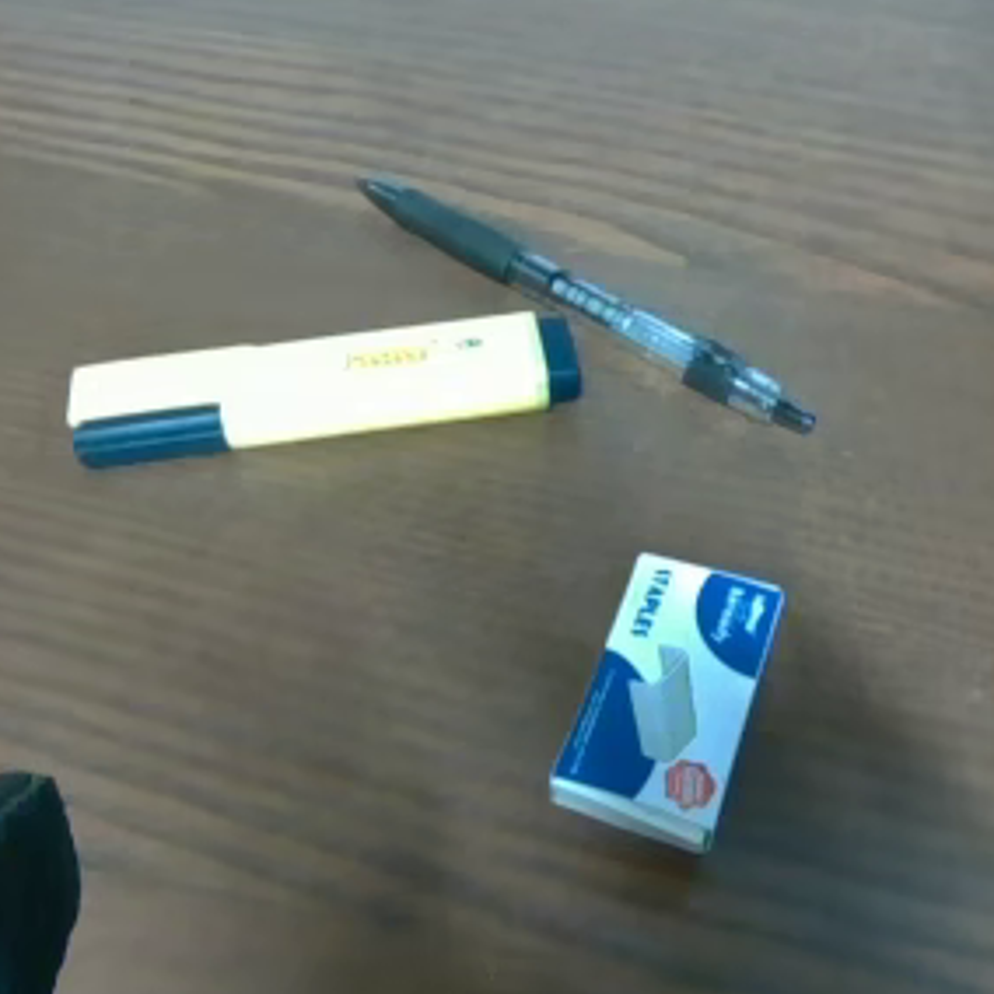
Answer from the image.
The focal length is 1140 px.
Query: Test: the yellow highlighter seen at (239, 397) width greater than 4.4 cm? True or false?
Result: false
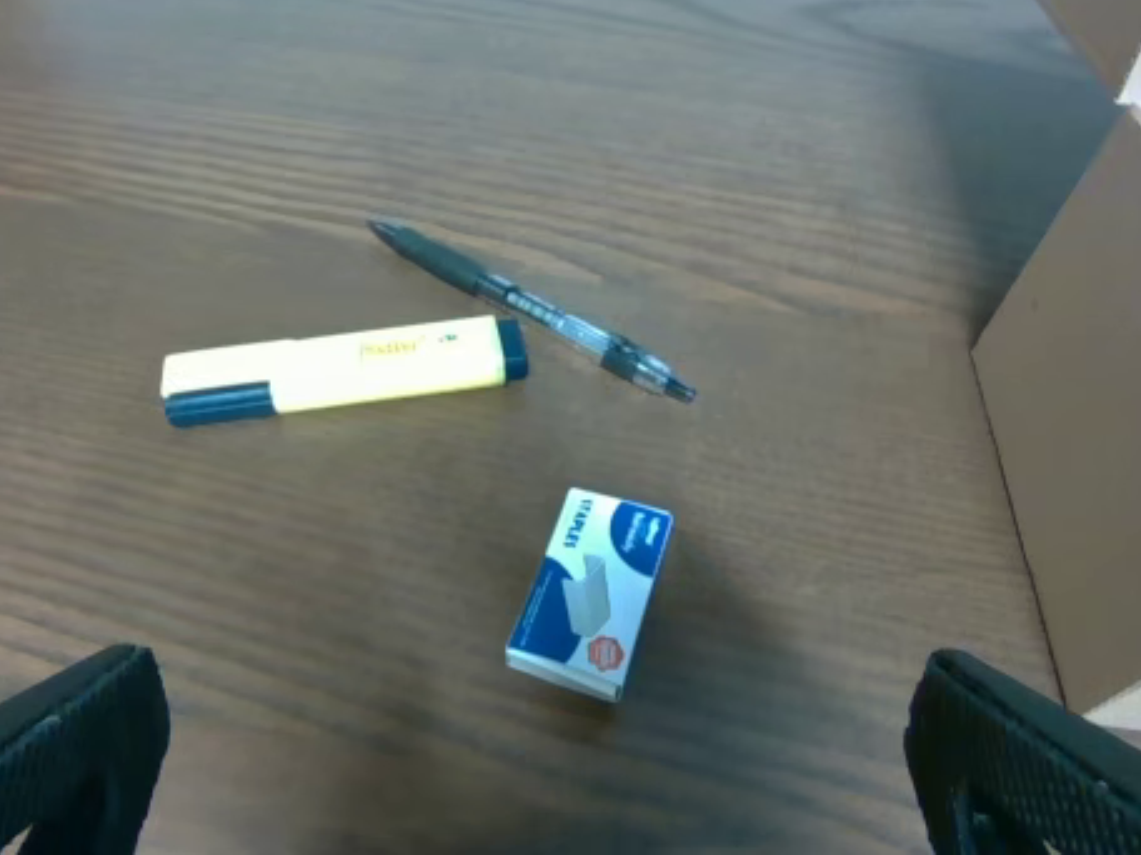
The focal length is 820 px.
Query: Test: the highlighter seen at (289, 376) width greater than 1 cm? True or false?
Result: true
